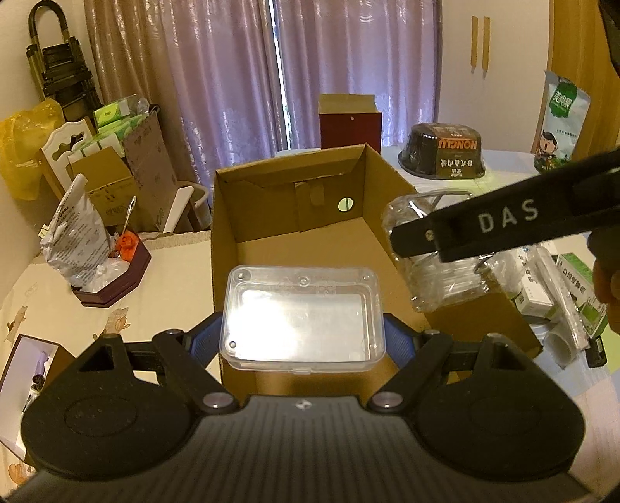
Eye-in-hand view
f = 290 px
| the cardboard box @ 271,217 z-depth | 41.8 centimeters |
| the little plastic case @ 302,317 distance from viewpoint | 13.6 centimeters |
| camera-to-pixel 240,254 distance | 42.1 centimeters |
